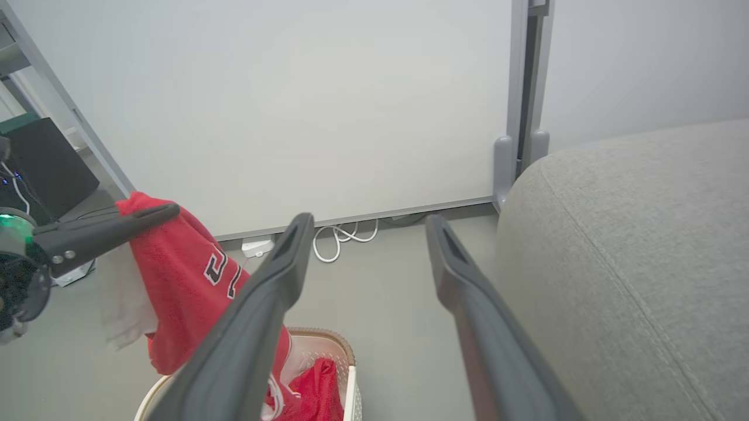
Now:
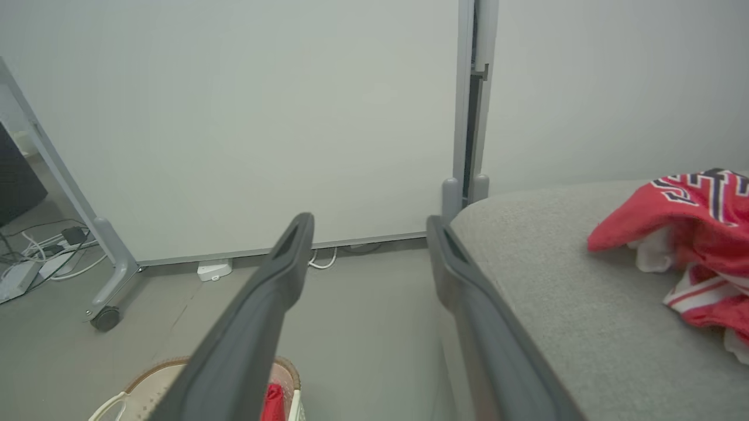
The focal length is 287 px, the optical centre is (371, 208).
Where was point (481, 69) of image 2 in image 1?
[541, 2]
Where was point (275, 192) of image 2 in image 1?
[313, 163]
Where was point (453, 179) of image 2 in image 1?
[506, 137]
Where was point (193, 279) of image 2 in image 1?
[238, 255]
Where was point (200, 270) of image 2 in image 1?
[244, 247]
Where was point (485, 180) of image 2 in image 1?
[545, 136]
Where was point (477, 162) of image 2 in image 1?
[535, 115]
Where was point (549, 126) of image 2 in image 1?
[622, 67]
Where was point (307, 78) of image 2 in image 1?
[340, 31]
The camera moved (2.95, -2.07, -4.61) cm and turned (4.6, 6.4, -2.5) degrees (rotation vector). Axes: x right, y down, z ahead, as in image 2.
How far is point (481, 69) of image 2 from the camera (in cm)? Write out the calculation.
Same point in image 1: (541, 2)
Lens distortion: too large to triangulate
Depth by eye ≈ 59.6 cm
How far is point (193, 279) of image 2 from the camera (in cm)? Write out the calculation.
Same point in image 1: (238, 255)
Lens distortion: small
Without the rotation = (238, 255) rotated by (-4.6, -6.4, 2.5) degrees = (191, 276)
Disparity in y = 276 - 279 = -3 px, too small to triangulate
Depth by eye ≈ 86.9 cm
